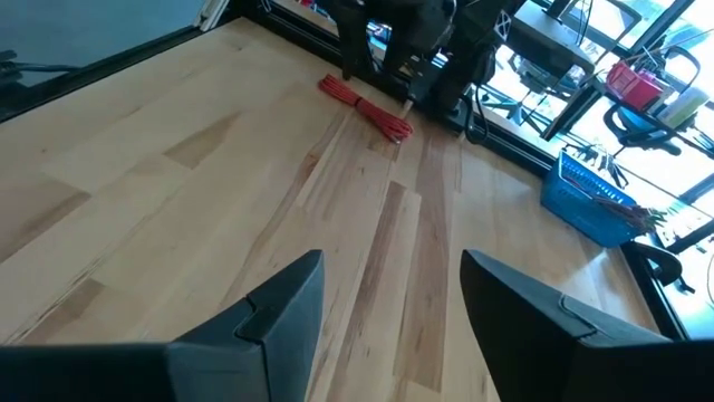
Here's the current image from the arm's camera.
Compute the depth of pixel (614,28) in camera coordinates. Reply in plain English.
Answer: It's about 2728 millimetres away.
Find the real distance, not the image one, between pixel (285,335) and pixel (146,101). Reply in plain English.
Answer: Estimated: 387 millimetres.
Quick one: pixel (108,278) nearer the lens than pixel (285,335)?
Answer: nope
